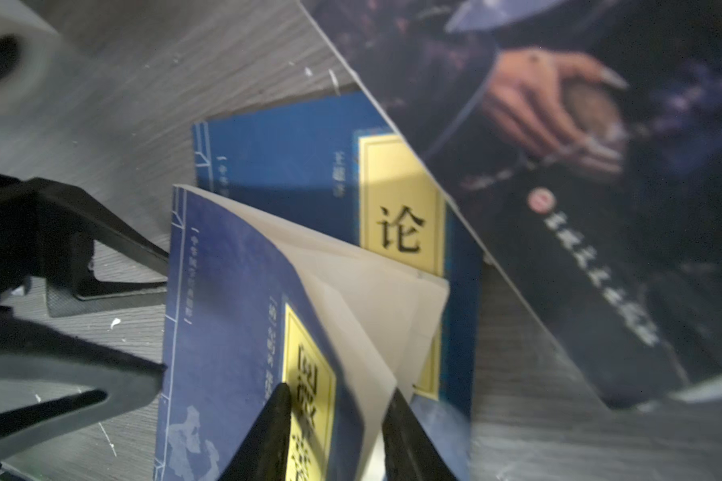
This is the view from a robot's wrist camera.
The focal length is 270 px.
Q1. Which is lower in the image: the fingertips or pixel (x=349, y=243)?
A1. the fingertips

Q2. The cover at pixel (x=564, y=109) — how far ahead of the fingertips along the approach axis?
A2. 1.1 cm

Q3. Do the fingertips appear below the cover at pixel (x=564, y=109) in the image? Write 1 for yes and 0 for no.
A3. 1

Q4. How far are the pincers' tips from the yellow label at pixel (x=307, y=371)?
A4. 1.6 cm

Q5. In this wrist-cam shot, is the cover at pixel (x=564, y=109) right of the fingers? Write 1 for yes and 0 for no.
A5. 1

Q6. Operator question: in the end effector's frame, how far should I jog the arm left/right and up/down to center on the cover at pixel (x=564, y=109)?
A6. 5.5 cm to the right / 8.6 cm up

